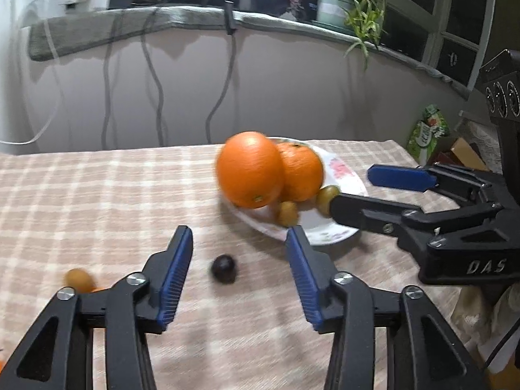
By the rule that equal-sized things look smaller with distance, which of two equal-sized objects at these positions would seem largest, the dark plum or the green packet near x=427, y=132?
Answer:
the dark plum
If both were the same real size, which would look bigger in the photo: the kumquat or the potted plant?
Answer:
the kumquat
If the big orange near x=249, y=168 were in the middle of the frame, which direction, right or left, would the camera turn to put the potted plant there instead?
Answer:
right
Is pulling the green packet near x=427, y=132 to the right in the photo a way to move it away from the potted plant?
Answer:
yes
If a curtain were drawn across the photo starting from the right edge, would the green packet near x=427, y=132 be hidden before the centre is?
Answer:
yes
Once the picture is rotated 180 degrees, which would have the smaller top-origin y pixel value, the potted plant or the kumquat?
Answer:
the kumquat
